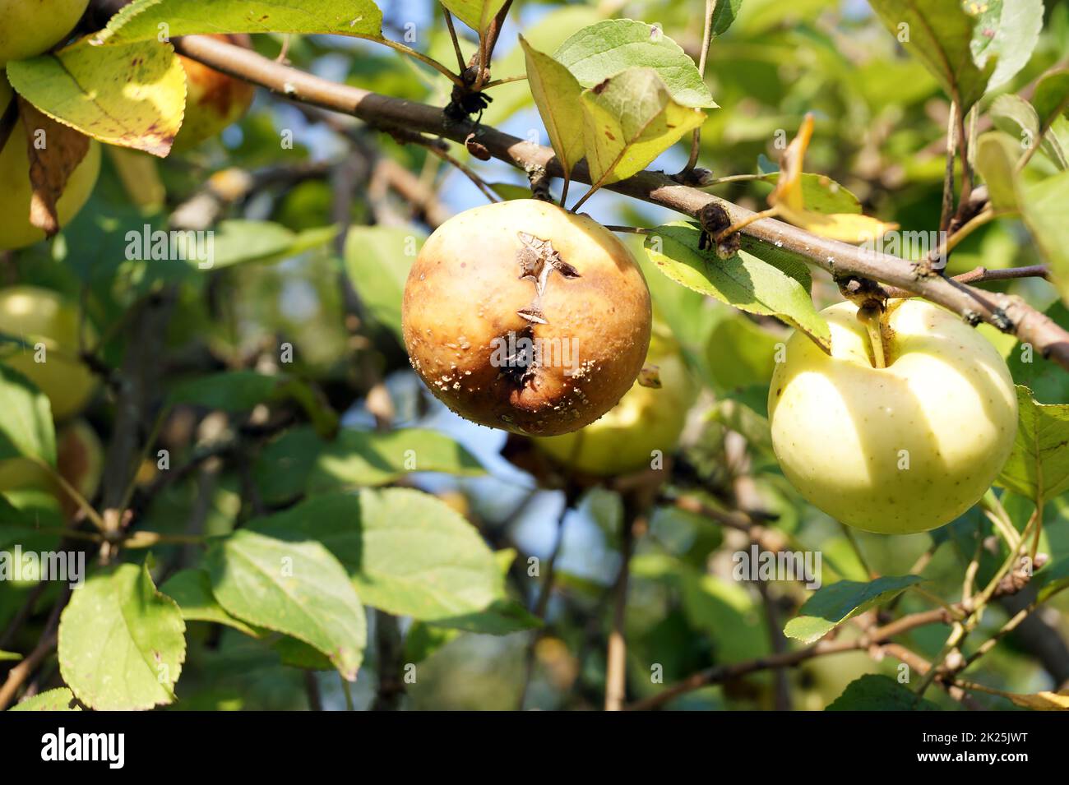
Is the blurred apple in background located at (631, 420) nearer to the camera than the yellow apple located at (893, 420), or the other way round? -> The yellow apple
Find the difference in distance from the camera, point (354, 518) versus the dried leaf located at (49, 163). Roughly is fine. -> 0.08 meters
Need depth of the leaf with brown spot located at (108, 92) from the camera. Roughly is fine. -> 0.39 meters
